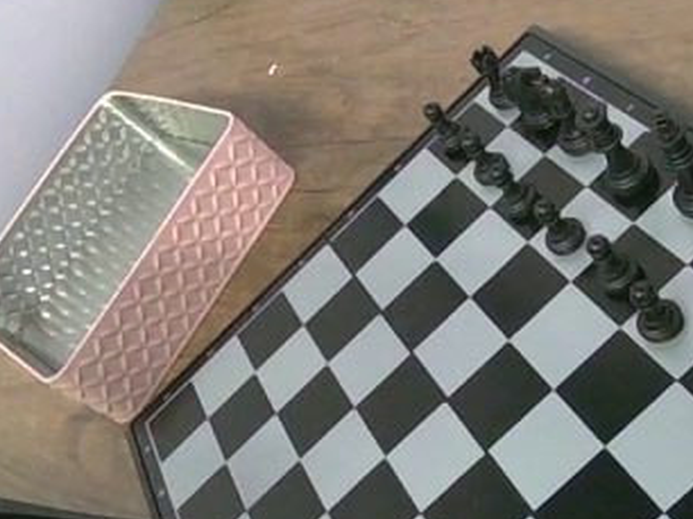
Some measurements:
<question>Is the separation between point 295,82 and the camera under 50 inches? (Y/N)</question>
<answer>Y</answer>
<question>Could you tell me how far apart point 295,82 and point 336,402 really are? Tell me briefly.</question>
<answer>Point 295,82 and point 336,402 are 10.6 inches apart.</answer>
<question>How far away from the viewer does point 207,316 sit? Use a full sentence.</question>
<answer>The distance from the camera to point 207,316 comes out to 19.4 inches.</answer>
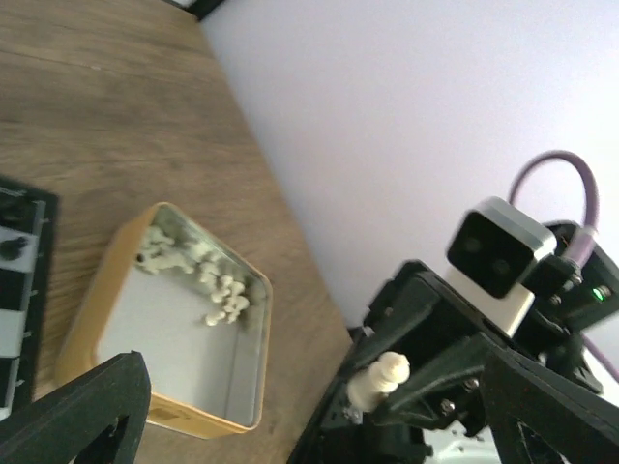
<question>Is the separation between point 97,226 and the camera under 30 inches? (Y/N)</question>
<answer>Y</answer>
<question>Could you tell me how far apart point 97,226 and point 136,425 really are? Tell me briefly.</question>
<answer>Point 97,226 and point 136,425 are 13.1 inches apart.</answer>
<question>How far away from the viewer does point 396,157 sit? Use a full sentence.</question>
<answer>The distance from the camera to point 396,157 comes out to 27.5 inches.</answer>
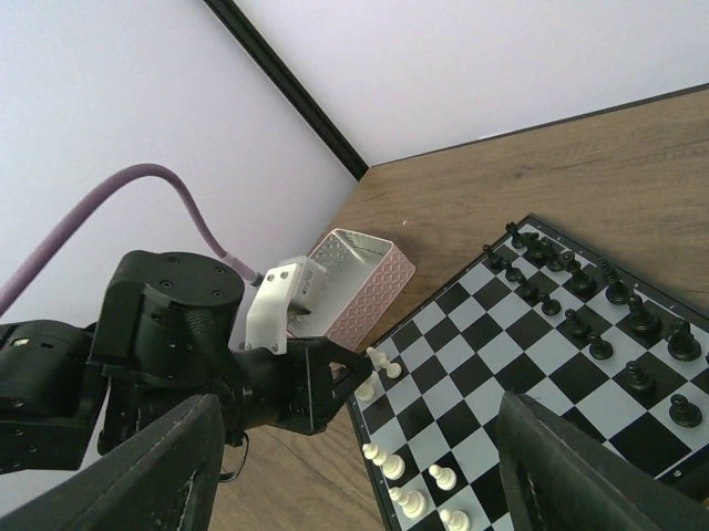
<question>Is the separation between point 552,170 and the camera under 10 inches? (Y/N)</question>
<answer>N</answer>
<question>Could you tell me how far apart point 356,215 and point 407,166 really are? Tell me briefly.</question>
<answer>Point 356,215 and point 407,166 are 5.0 inches apart.</answer>
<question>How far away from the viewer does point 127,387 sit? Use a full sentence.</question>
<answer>The distance from the camera to point 127,387 comes out to 9.7 inches.</answer>
